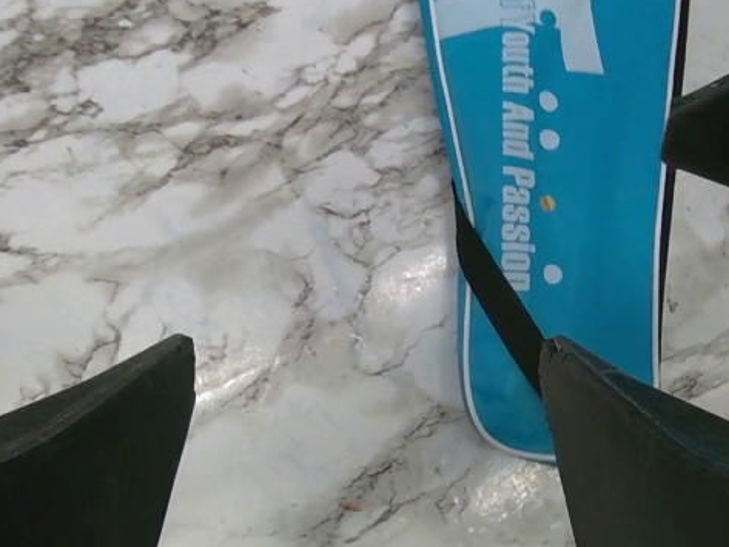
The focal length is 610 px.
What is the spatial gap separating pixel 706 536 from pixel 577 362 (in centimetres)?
5.3

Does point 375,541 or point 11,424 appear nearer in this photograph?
point 11,424

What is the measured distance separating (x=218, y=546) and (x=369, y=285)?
155 mm

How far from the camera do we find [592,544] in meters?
0.111

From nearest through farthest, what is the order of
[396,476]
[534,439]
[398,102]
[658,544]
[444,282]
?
[658,544] → [534,439] → [396,476] → [444,282] → [398,102]

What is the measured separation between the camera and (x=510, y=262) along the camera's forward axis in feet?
1.019

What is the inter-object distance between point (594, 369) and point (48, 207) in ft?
1.032

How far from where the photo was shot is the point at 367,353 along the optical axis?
0.333 meters

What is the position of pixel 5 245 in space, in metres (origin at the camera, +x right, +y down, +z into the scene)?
(-0.192, -0.015, 0.330)

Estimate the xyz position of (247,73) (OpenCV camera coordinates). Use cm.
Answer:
(-7.0, -12.0, 36.5)

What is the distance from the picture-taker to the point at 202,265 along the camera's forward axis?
0.337m

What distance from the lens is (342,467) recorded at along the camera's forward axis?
318 millimetres

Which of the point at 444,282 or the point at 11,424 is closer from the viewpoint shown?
the point at 11,424

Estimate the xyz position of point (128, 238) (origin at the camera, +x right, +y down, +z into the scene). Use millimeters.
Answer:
(-129, -19, 337)

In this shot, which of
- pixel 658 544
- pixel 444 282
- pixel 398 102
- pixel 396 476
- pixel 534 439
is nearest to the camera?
pixel 658 544

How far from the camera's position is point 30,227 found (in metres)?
0.334

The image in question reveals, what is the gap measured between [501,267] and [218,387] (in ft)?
0.531

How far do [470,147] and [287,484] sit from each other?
0.206 meters

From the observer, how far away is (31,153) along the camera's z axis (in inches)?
13.50

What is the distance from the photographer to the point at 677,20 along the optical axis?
1.198ft

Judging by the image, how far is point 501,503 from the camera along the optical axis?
1.051 feet

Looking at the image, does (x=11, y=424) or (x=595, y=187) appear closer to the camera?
(x=11, y=424)

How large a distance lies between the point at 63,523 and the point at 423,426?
25.1 cm
